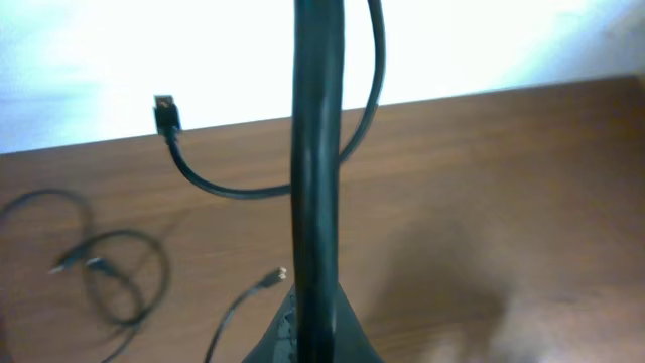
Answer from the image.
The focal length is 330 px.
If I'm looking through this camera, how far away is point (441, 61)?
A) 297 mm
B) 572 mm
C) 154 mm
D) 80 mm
B
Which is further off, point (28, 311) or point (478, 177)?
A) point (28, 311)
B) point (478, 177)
B
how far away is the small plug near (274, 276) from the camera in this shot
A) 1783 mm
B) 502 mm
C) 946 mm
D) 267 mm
B
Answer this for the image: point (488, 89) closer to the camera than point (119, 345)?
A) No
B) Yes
A
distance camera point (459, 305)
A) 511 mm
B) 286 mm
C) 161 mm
A
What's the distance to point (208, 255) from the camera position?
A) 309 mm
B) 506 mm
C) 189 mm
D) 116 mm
B
